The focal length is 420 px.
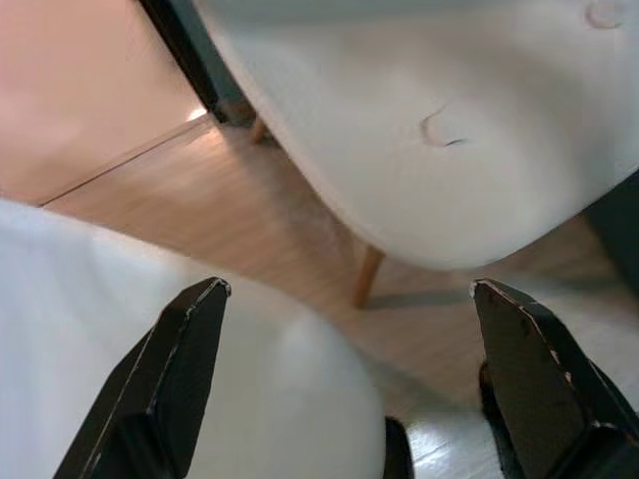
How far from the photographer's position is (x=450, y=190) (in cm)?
33.2

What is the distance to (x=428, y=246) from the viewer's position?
1.047 ft

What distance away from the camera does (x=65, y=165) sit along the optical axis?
2.828 feet

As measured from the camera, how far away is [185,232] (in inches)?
31.85

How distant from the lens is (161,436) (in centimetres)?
7.0

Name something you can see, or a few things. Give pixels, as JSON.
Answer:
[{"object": "wooden leg", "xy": [367, 276]}]

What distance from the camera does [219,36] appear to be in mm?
367

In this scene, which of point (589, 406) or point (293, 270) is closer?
point (589, 406)

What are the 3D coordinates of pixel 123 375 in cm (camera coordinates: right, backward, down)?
(-3.5, -7.4, 2.4)

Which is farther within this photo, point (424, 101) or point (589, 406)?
point (424, 101)

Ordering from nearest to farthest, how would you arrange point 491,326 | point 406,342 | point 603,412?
point 603,412
point 491,326
point 406,342

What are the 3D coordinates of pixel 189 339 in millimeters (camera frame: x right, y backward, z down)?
(-26, -83, 20)

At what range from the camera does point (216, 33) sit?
1.200 feet

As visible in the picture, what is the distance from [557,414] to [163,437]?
0.069 metres

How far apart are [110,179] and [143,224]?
128 millimetres

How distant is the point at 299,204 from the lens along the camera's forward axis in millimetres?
820

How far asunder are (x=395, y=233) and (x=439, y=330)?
0.502m

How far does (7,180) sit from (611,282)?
1.233 m
